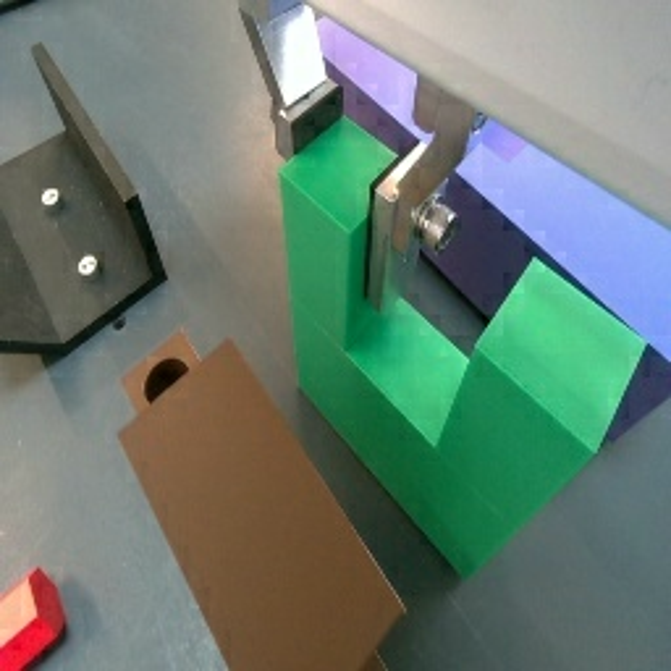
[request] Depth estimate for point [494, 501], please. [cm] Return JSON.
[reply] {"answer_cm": 13.1}
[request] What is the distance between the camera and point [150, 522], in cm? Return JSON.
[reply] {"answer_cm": 17.8}
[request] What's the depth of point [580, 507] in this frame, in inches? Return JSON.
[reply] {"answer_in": 7.4}
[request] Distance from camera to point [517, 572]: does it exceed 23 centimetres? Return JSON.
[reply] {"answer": false}
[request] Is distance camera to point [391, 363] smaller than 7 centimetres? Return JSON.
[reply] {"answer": false}
